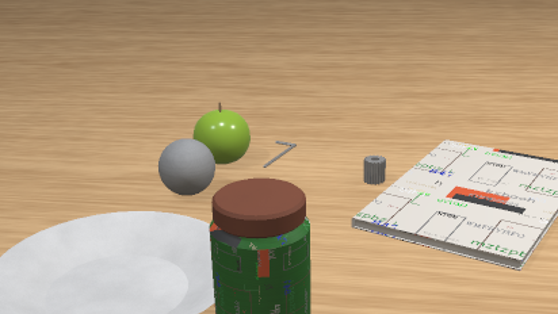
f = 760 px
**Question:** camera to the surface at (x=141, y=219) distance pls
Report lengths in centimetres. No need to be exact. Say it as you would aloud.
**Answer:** sixty-seven centimetres

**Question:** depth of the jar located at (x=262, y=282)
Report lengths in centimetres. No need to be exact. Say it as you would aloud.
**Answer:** forty-five centimetres

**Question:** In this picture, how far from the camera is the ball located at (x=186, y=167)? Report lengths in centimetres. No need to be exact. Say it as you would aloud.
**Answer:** seventy-three centimetres

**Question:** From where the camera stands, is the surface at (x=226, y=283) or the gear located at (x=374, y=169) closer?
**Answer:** the surface at (x=226, y=283)

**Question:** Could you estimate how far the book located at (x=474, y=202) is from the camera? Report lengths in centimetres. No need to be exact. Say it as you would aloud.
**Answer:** seventy-one centimetres

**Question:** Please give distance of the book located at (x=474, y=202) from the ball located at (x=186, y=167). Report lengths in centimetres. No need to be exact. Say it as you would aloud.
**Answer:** twenty-seven centimetres

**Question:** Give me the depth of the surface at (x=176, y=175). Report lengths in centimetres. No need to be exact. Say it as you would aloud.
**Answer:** seventy-three centimetres

